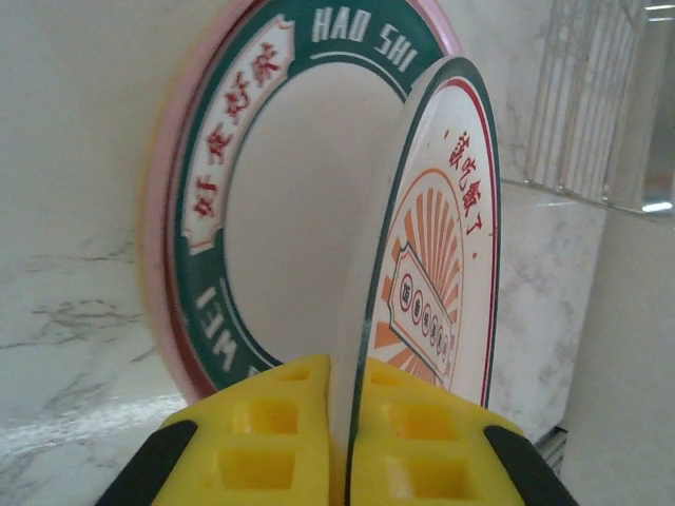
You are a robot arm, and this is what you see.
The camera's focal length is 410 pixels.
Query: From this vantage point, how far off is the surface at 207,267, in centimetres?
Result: 12.4
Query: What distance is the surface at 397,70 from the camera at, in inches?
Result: 7.3
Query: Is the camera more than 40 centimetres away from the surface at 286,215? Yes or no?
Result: No
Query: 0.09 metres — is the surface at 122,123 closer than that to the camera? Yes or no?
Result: No
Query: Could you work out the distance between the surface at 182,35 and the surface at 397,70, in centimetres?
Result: 9.2
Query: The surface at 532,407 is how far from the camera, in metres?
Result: 0.512
